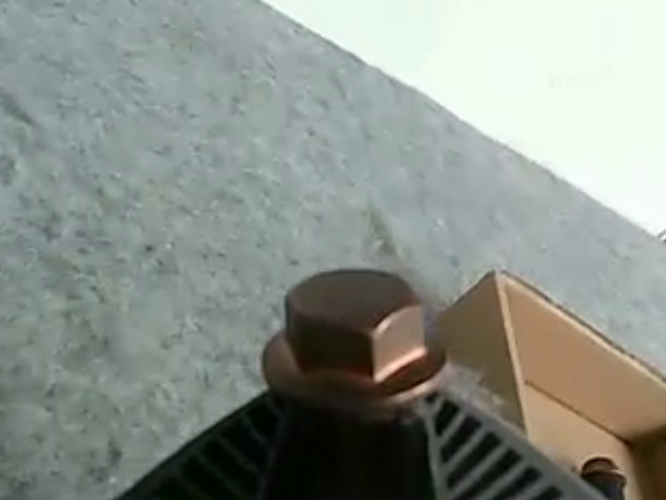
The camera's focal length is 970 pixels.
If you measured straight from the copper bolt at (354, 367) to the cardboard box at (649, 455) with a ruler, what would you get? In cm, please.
39.0 cm.
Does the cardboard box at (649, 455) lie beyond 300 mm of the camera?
Yes.
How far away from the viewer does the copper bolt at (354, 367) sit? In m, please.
0.104 m.
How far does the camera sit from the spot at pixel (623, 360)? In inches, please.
16.5 in.
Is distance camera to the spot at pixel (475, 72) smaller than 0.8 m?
Yes.
